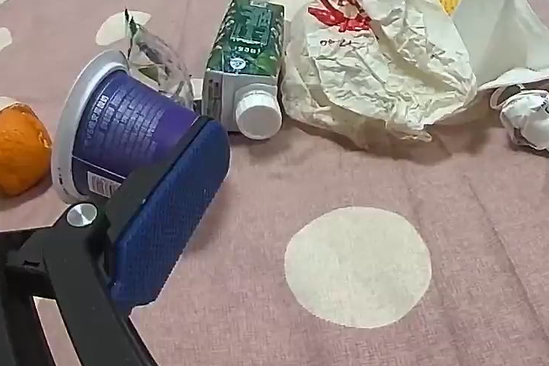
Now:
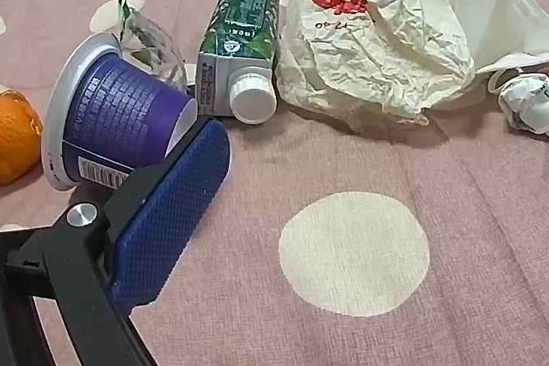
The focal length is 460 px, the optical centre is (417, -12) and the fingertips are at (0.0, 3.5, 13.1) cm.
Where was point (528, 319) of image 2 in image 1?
[527, 330]
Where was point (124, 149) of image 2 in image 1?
[132, 165]
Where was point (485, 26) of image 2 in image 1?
[487, 42]
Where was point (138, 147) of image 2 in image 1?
[147, 163]
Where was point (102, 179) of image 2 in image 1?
[110, 193]
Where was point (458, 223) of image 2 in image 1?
[459, 237]
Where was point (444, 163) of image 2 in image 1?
[447, 178]
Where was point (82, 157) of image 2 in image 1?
[92, 172]
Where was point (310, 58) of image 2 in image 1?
[315, 75]
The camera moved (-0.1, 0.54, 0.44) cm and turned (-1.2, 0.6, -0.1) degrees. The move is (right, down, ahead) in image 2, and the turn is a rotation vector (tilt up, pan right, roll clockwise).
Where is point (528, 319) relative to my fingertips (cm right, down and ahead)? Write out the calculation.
Same point in image 1: (527, 330)
Lens distortion: too large to triangulate
Depth ≈ 14.3 cm
Right of the camera ≈ 4.4 cm
Down from the camera ≈ 13.1 cm
Offset = (right, down, depth) − fingertips = (4.4, 13.1, 14.3) − (0.0, 3.5, 13.1) = (4.4, 9.6, 1.2) cm
Between the fingers? no
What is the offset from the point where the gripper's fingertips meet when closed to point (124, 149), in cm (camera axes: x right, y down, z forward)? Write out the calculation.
Same point in image 1: (132, 165)
Lens distortion: too large to triangulate
Depth ≈ 17.2 cm
Right of the camera ≈ -13.6 cm
Down from the camera ≈ 7.5 cm
Offset = (right, down, depth) − fingertips = (-13.6, 7.5, 17.2) − (0.0, 3.5, 13.1) = (-13.6, 4.0, 4.1) cm
Between the fingers? no
